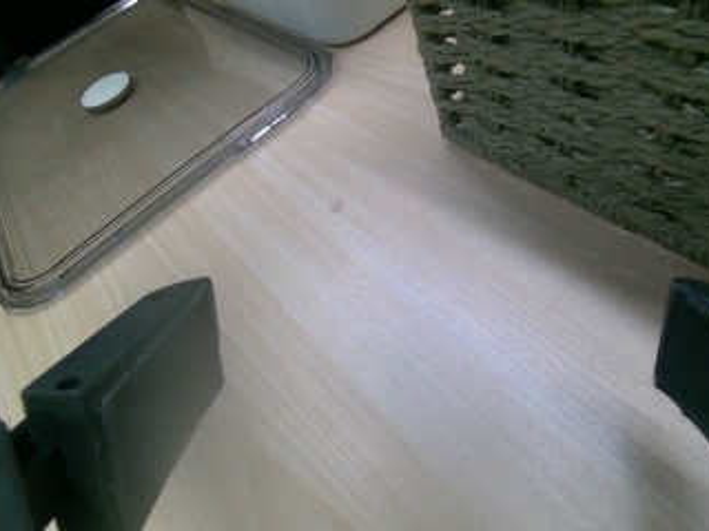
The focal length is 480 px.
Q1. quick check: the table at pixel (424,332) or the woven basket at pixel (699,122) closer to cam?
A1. The woven basket.

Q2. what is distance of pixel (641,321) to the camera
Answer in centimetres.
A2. 12.5 centimetres.

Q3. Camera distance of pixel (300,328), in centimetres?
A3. 16.7 centimetres.

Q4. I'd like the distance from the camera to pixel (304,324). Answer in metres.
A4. 0.168 metres.

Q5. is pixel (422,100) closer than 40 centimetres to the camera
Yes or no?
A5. Yes.

